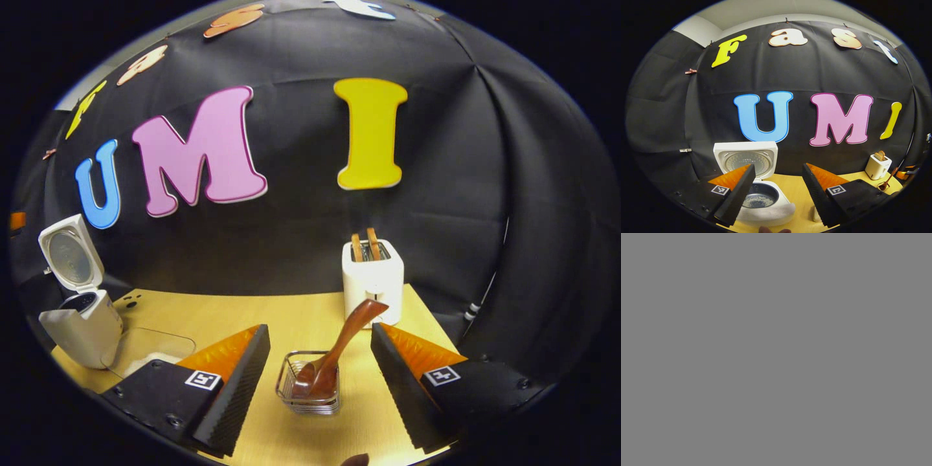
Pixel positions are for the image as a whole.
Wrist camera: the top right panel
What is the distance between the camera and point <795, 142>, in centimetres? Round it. roughly 53 centimetres
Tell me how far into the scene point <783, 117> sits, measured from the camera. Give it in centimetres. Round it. roughly 52 centimetres
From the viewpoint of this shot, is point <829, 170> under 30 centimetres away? no
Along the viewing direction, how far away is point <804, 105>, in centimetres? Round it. roughly 48 centimetres
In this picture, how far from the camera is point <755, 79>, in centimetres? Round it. roughly 53 centimetres
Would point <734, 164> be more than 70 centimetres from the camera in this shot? no
